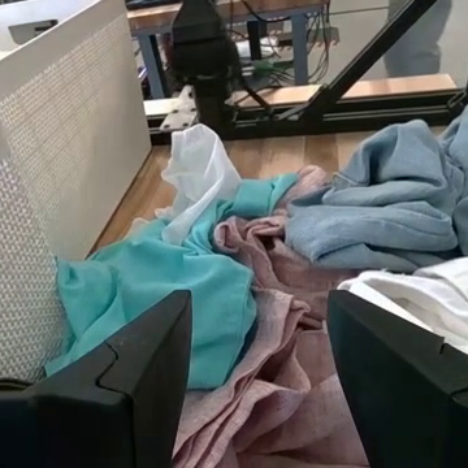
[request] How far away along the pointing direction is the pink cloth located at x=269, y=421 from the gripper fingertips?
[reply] 5.5 cm
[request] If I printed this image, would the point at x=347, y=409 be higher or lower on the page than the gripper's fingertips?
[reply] lower
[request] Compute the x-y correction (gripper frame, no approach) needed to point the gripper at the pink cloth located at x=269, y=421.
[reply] 0.9 cm right; 8.9 cm down
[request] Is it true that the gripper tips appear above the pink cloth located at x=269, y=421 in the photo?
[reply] yes
